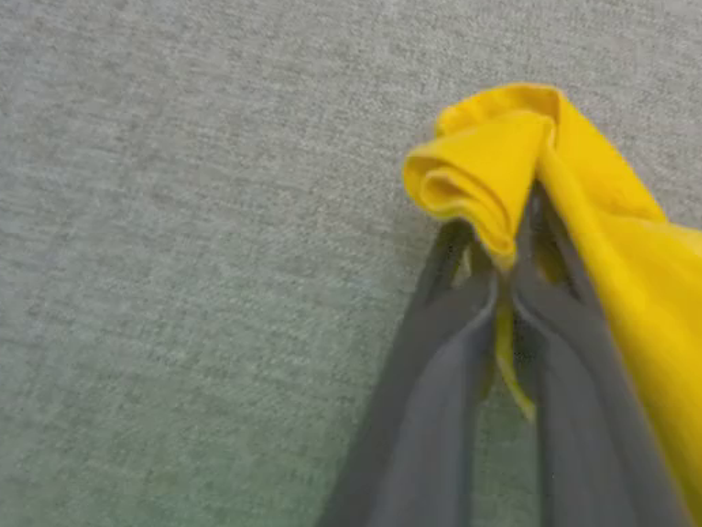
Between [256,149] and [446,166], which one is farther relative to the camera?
[256,149]

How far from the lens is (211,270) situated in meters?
0.119

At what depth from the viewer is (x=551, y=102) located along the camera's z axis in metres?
0.119

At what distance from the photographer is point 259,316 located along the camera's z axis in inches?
4.59

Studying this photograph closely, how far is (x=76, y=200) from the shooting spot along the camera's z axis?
0.123 meters

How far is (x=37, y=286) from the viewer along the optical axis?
118mm

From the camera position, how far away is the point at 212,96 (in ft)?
0.430

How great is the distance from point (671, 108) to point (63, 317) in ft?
0.410

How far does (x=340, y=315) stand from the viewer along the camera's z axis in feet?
0.384

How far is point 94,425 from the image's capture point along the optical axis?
0.364 feet

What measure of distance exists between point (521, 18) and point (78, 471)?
0.397ft

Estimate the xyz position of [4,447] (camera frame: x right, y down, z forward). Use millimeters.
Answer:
(-49, 26, 110)

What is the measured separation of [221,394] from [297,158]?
0.043m

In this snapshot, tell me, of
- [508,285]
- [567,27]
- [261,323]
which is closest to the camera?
[508,285]

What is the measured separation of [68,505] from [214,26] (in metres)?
0.088

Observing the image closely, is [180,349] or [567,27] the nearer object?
[180,349]

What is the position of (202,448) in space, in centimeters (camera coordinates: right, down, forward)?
(-2.1, 2.7, 11.0)

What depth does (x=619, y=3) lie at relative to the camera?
149 mm

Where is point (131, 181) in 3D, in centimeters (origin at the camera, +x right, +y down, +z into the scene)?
(-3.8, -1.5, 12.4)

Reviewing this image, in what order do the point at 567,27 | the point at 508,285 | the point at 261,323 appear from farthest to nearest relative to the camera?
the point at 567,27
the point at 261,323
the point at 508,285

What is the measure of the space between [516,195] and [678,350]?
35 millimetres

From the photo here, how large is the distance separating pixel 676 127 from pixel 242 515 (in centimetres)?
11.2

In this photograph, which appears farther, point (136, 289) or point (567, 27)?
point (567, 27)
